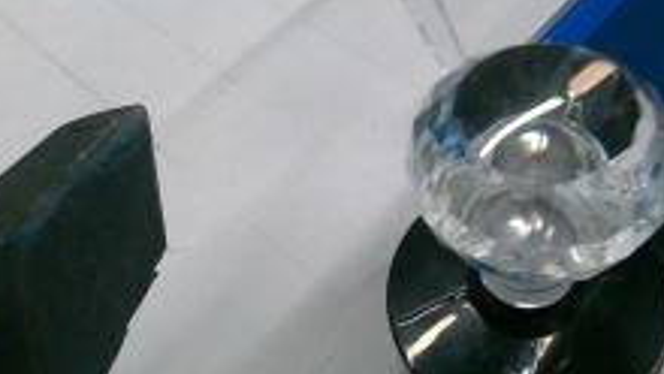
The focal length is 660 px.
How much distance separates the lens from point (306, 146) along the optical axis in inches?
7.03

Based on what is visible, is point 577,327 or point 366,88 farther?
point 366,88

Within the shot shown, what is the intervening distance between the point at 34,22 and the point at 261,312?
0.148m

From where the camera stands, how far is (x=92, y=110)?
20.5 cm

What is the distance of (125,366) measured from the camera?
0.154 meters

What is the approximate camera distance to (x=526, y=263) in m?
0.082

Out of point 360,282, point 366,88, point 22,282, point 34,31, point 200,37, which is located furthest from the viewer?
point 34,31

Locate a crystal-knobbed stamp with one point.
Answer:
[535,278]

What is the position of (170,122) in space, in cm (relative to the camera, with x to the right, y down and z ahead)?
(-4.7, -1.9, 19.5)

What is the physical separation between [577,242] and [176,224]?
0.117m

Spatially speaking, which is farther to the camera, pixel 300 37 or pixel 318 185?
pixel 300 37

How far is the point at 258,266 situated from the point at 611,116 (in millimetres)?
101

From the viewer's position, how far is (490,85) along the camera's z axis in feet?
0.277

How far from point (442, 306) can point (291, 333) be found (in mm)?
43

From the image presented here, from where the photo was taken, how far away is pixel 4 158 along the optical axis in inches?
7.93

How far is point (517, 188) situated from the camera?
0.263ft

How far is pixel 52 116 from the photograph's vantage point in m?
0.207

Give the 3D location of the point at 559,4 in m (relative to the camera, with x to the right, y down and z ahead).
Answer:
(0.067, -0.053, 0.187)
